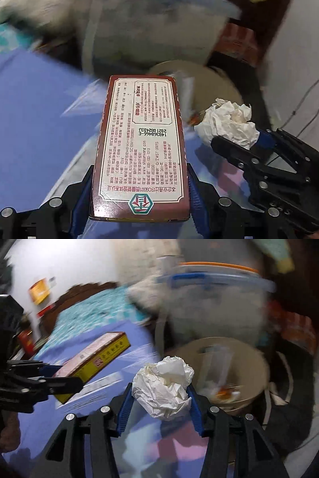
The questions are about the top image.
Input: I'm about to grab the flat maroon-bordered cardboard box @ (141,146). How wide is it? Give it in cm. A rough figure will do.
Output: My estimate is 6 cm.
